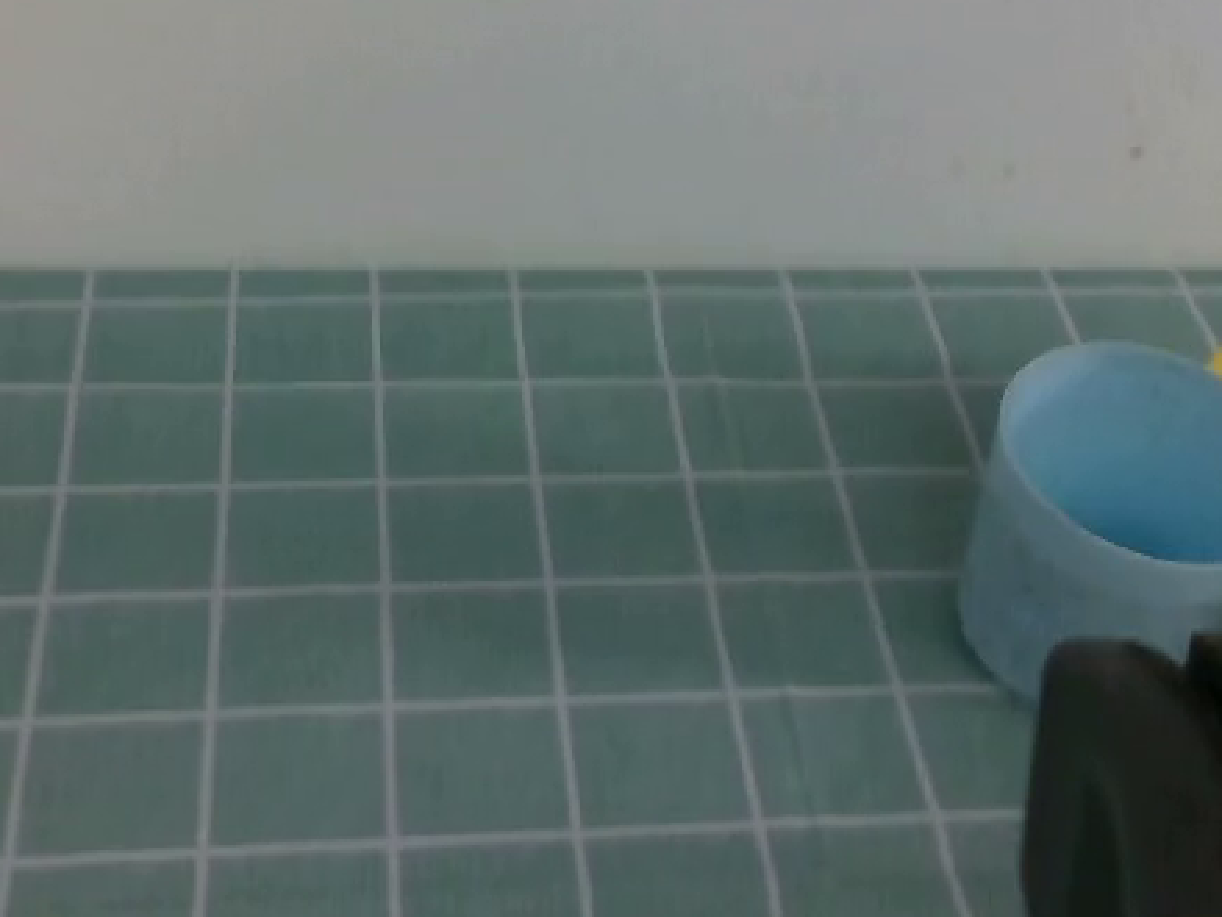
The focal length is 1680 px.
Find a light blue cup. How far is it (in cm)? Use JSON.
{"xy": [1123, 515], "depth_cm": 50.2}
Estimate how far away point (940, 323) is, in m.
0.603
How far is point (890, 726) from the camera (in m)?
0.480
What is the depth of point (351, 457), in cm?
53.6
